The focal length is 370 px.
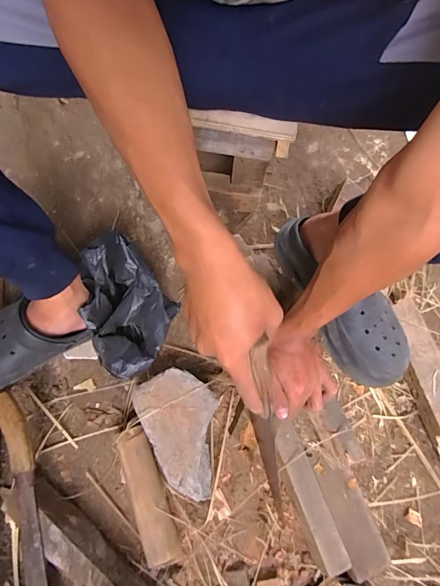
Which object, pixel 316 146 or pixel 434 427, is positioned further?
pixel 316 146

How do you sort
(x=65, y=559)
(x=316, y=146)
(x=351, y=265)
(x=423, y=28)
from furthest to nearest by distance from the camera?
(x=316, y=146), (x=65, y=559), (x=351, y=265), (x=423, y=28)

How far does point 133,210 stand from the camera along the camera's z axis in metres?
0.74

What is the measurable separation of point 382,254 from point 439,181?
7.9cm

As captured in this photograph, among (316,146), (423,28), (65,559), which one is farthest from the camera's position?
(316,146)

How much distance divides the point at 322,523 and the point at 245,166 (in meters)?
0.56

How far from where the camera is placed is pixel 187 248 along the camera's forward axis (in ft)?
0.98

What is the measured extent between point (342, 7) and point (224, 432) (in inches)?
21.92

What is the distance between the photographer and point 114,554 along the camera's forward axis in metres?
0.53

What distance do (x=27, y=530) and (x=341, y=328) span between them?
0.51 meters

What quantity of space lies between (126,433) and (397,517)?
0.44 meters

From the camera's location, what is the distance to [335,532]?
522 mm

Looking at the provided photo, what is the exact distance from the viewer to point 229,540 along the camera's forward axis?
56.7 cm

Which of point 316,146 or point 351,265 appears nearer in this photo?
point 351,265

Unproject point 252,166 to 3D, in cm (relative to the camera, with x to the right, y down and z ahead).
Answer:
(5.5, -21.6, 64.1)

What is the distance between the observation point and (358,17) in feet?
0.95

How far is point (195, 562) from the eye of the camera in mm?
550

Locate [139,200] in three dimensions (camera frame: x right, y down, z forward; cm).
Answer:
(-16.1, -18.4, 75.2)

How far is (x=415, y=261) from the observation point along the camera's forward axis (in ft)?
1.03

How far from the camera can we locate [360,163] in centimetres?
80.0

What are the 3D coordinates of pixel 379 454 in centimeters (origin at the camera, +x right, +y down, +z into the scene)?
(26.3, 26.6, 61.5)

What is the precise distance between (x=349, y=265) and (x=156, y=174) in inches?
7.87

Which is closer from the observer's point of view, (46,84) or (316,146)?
(46,84)
